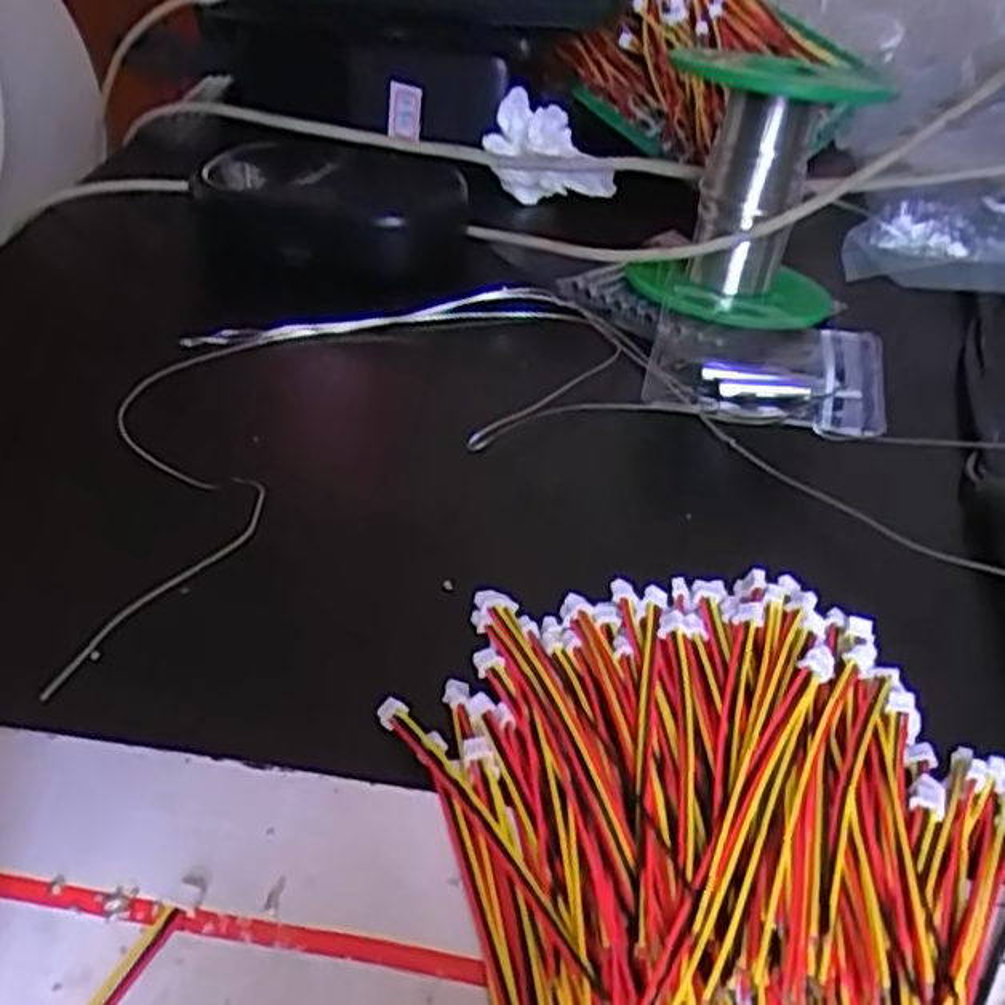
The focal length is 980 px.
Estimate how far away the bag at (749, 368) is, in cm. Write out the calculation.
Opposite edges: (649, 368), (884, 388)
Actual size ≈ 7.0 cm
Size in the image = √((884 − 649)² + (388 − 368)²) = 236 px
Distance from the camera = focal length × actual size / size in the image = 980 × 7.0 / 236 = 29.1 cm
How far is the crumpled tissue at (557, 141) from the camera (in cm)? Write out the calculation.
Opposite edges: (517, 86), (606, 199)
Actual size ≈ 5.4 cm
Size in the image = √((606 − 517)² + (199 − 86)²) = 144 px
Distance from the camera = focal length × actual size / size in the image = 980 × 5.4 / 144 = 36.8 cm
